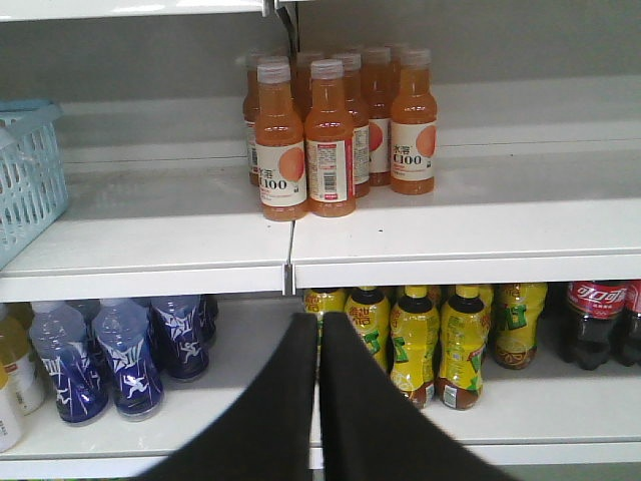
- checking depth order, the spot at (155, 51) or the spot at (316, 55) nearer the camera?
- the spot at (316, 55)
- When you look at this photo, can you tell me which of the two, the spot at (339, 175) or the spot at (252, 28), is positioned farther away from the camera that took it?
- the spot at (252, 28)
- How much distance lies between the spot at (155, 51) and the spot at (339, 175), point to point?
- 15.4 inches
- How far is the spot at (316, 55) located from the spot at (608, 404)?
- 25.6 inches
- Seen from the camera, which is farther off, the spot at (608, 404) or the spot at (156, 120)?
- the spot at (156, 120)
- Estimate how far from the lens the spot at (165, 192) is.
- 30.2 inches
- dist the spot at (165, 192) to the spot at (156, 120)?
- 5.9 inches
